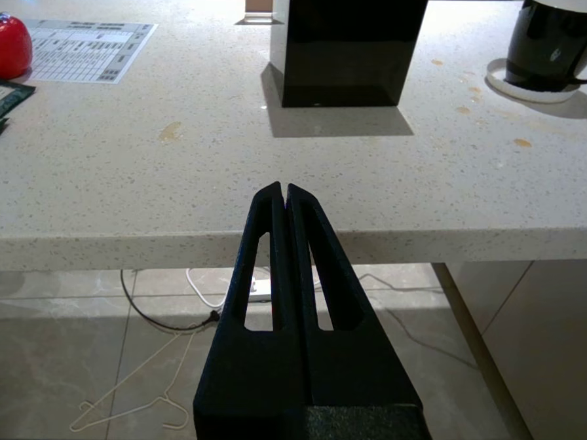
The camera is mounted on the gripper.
Estimate the camera's range to the spot at pixel (135, 380). Give it in centimetres.
113.5
What's the 3D distance the spot at pixel (98, 368) to the spot at pixel (377, 228)? Give it in centimetres.
109.7
How far away does the spot at pixel (479, 299) sit from the point where this was shot? Give it in centimetres.
124.2
